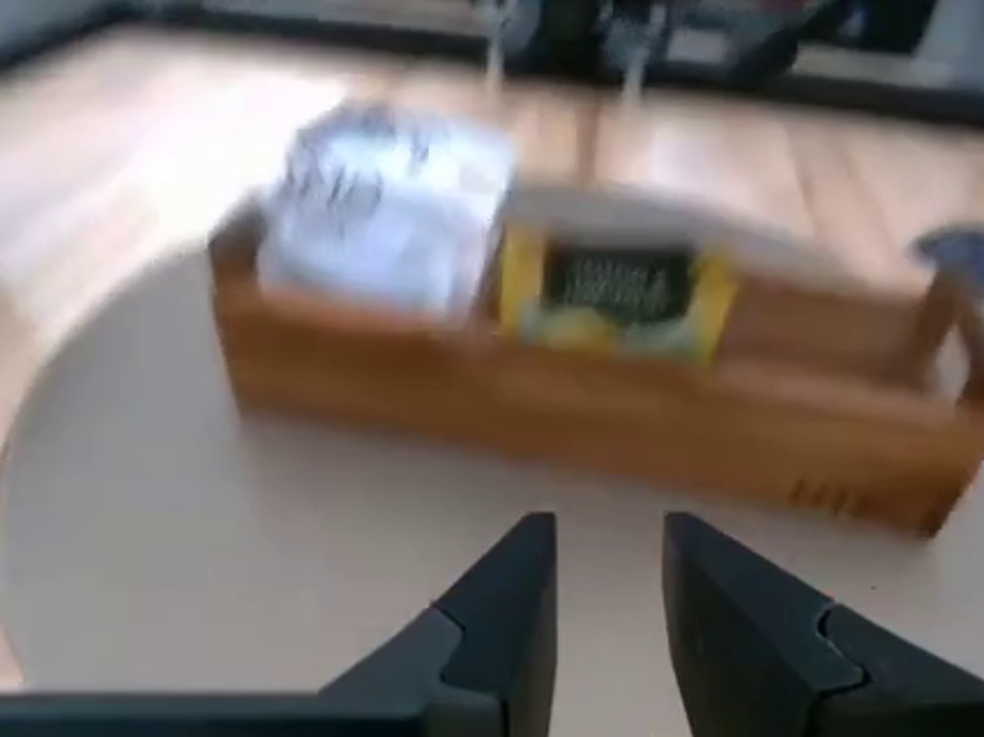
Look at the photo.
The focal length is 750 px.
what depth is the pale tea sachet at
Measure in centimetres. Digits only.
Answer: 22.5
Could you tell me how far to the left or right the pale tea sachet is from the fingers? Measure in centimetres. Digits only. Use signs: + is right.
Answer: -5.8
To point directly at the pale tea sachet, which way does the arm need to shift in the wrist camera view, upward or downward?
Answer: up
